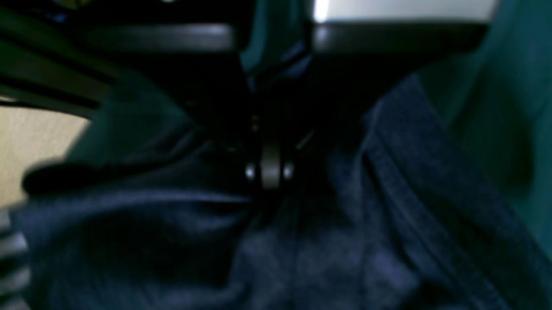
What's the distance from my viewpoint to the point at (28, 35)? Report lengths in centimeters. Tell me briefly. In this image, the depth of the point at (28, 35) is roughly 14.6 cm.
